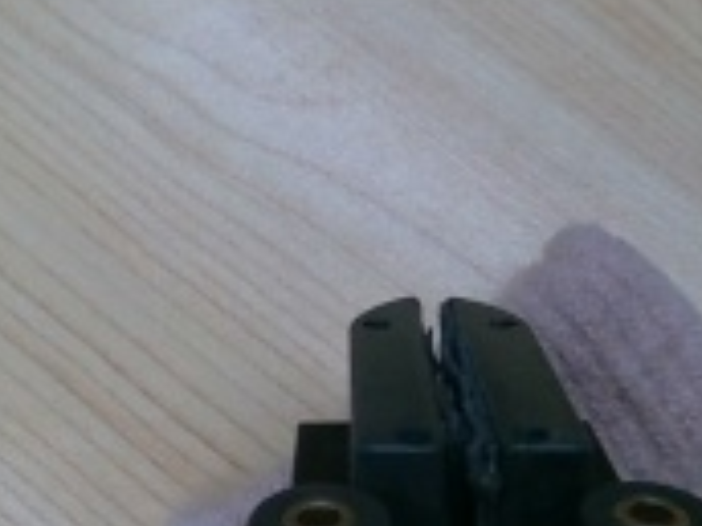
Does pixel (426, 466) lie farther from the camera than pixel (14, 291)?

no

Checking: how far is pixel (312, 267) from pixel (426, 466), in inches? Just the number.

2.8

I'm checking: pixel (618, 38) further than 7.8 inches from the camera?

no

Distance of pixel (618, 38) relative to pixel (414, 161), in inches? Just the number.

1.7

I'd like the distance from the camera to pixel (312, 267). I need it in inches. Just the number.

5.6

